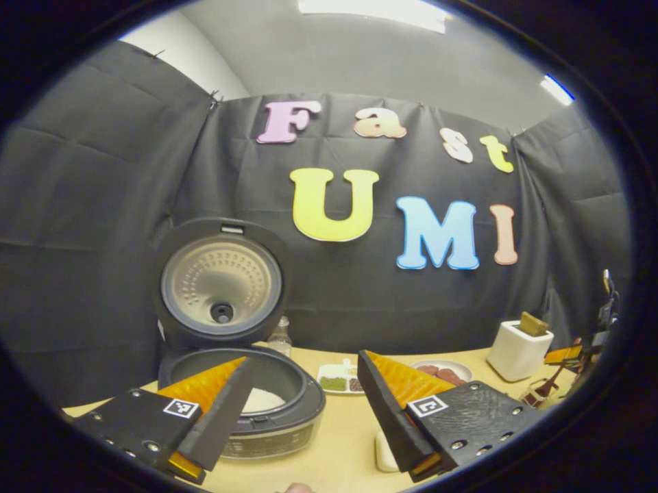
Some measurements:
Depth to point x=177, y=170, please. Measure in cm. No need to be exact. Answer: approximately 82 cm
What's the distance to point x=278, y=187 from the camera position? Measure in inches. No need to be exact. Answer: approximately 35 in
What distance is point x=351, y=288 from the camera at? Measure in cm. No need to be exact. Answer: approximately 83 cm
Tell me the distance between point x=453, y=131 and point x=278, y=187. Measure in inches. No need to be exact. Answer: approximately 38 in
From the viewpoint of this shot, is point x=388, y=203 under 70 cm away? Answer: no
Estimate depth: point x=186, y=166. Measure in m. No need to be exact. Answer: approximately 0.88 m
